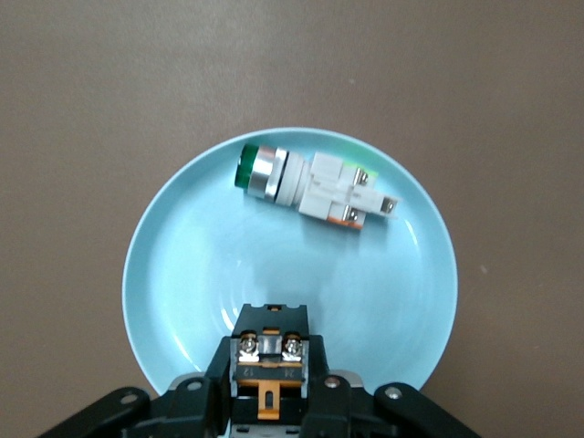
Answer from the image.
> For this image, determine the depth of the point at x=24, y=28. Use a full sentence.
In this image, the depth of the point at x=24, y=28 is roughly 18.6 centimetres.
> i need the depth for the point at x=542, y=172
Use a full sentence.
The depth at the point at x=542, y=172 is 21.3 centimetres.
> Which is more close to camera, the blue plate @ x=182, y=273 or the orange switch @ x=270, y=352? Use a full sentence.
Weighing the blue plate @ x=182, y=273 against the orange switch @ x=270, y=352 for camera distance, the nearer is the orange switch.
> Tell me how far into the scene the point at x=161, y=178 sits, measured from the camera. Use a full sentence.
Looking through the camera, the point at x=161, y=178 is about 20.0 centimetres away.
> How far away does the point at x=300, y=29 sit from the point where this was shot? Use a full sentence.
Measured from the camera, the point at x=300, y=29 is 19.5 centimetres away.
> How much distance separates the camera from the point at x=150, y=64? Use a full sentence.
The depth of the point at x=150, y=64 is 19.2 centimetres.
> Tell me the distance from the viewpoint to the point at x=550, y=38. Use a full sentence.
Relative to the camera, the point at x=550, y=38 sits at a depth of 20.5 centimetres.
